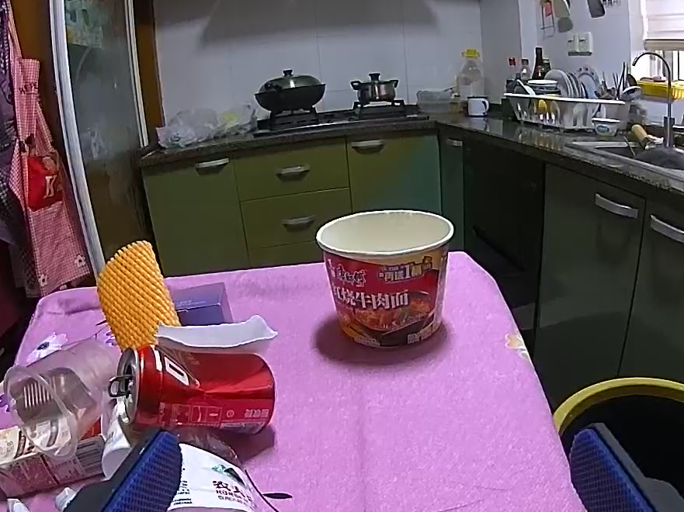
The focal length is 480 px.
Query: Seen from the wrist camera, is moving the yellow-rimmed bin at (669, 450) toward the red noodle bowl at (386, 279) a move to the right or to the left?
Result: Left
Query: Which direction in the image, down or up, should the yellow-rimmed bin at (669, 450) be moved toward the red noodle bowl at (386, 279)?
Result: Up
Query: Is the 0.2 meters finger gap wide enough to fit the red noodle bowl at (386, 279)?
Result: Yes
